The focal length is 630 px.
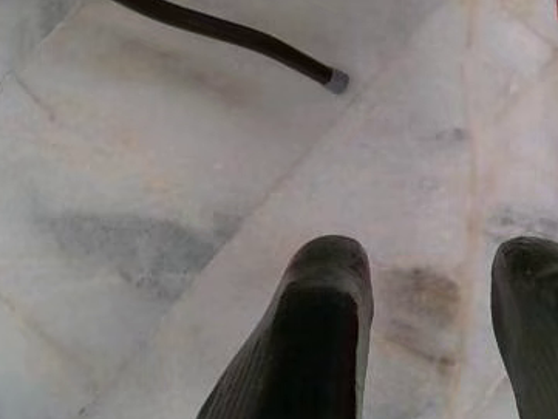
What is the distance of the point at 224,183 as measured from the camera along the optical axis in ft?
2.366

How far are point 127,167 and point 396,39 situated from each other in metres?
0.356

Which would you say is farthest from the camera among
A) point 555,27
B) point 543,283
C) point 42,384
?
point 555,27

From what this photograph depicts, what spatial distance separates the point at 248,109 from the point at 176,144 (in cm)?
9.2

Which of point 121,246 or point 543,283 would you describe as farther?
point 121,246

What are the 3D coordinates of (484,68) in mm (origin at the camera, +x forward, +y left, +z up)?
(749, -254, 173)

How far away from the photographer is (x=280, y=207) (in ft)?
2.340

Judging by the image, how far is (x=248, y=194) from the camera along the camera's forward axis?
718 mm

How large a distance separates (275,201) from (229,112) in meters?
0.122

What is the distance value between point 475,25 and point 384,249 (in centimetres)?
31.0

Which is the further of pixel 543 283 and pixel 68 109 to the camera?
pixel 68 109

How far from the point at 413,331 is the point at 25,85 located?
1.735 ft

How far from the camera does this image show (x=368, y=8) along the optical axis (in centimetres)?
77.0

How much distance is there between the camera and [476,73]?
0.747 m

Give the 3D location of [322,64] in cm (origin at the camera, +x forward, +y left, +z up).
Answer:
(71.1, -5.1, 16.5)

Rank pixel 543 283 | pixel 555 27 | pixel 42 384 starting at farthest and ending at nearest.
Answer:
pixel 555 27 → pixel 42 384 → pixel 543 283

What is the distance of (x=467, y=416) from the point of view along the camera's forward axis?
65.6cm

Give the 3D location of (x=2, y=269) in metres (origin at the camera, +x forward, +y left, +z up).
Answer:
(0.702, 0.295, -0.065)

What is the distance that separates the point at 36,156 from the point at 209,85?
0.693ft

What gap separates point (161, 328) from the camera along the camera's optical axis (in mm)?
681

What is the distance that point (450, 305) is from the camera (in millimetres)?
684

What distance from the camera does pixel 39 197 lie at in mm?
723
